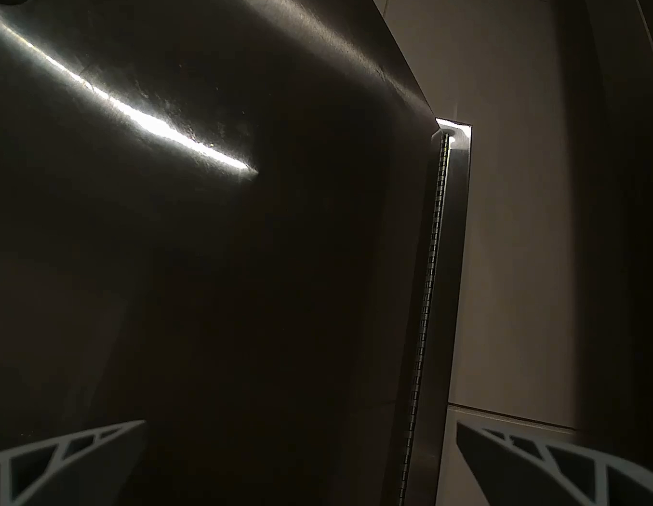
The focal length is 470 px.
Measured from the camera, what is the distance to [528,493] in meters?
0.082

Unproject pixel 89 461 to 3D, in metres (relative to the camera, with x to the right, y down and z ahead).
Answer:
(-0.046, 0.040, 0.083)

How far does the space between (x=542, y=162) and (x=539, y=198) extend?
5.2 centimetres

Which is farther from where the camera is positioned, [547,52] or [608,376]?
[547,52]

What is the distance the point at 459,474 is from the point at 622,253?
0.280 metres

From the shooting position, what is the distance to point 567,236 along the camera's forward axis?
0.463m

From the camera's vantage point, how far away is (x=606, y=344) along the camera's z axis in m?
0.407

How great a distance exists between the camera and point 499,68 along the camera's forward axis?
58.3cm

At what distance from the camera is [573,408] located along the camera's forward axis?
378mm

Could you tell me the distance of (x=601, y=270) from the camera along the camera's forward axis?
44.5 centimetres

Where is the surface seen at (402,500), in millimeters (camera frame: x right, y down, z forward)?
(59, 186, 334)

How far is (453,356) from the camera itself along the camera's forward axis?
0.398m

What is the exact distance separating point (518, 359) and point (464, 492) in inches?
4.87

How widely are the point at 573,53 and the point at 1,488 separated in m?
0.726

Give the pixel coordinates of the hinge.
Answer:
(419, 362)

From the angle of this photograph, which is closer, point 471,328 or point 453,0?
point 471,328

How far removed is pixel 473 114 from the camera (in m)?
0.542

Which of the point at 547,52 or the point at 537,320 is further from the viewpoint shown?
the point at 547,52
